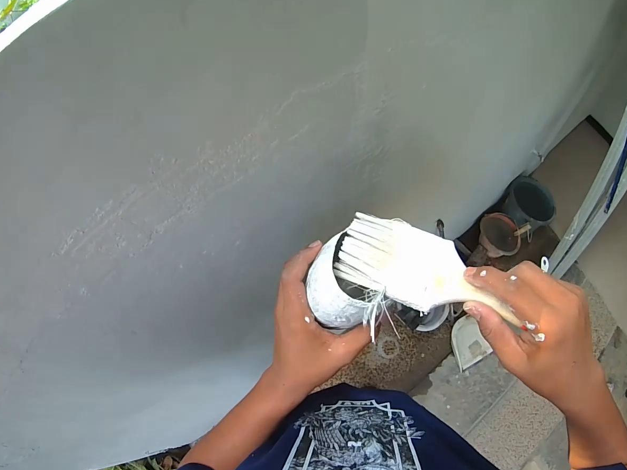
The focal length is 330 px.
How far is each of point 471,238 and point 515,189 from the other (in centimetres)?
40.3

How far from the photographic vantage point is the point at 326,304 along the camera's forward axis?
0.281 m

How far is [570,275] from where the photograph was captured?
1.587 m

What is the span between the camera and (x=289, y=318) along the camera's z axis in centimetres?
31.0

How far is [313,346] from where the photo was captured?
1.012 feet

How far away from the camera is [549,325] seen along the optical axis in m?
0.176

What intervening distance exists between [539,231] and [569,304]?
6.898ft

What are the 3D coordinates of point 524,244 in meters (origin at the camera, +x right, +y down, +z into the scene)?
(1.203, 0.027, 1.582)

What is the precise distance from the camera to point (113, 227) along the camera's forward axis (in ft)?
0.719

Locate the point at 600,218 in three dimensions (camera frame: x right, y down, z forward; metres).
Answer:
(1.200, -0.112, 0.976)

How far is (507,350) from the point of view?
8.41 inches

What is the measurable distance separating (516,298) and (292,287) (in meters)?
0.196

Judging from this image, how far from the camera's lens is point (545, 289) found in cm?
18.7

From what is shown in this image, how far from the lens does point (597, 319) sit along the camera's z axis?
1.496 m

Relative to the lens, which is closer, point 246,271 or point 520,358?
point 520,358

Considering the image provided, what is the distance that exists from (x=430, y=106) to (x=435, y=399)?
1444 mm

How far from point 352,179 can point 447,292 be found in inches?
8.64

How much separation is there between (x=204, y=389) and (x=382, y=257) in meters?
0.626

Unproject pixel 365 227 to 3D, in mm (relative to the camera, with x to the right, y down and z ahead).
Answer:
(44, -7, 274)
